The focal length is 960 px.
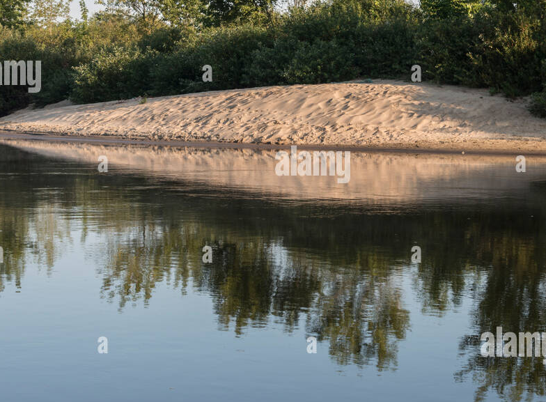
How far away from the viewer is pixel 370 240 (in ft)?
43.7

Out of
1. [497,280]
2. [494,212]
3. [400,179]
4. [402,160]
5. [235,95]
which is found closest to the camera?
[497,280]

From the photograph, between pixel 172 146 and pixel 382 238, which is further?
pixel 172 146

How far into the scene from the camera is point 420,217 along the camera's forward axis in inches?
612

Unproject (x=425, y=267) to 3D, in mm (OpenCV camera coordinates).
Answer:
(1804, 784, 11368)

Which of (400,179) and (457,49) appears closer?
(400,179)

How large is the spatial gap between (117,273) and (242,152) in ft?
74.0

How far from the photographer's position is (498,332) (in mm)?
8244

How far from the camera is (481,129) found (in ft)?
112

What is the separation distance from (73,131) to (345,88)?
1379 cm

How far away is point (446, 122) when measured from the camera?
3526cm

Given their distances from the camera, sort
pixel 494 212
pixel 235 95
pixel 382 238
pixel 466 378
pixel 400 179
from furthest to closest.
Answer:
1. pixel 235 95
2. pixel 400 179
3. pixel 494 212
4. pixel 382 238
5. pixel 466 378

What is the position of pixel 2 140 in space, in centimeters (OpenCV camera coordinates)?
(-1246, -279, 4498)

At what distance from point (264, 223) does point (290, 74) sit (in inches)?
1246

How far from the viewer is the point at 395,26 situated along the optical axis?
46290 mm

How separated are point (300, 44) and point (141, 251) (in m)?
35.5

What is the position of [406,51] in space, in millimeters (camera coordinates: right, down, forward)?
(6232, -6998, 44814)

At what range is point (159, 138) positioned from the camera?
1637 inches

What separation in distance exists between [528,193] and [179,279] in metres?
10.3

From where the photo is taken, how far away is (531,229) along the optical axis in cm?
1414

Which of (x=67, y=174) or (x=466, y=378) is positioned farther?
(x=67, y=174)

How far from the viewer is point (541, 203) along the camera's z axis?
57.0 feet

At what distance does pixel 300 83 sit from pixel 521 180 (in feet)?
80.7
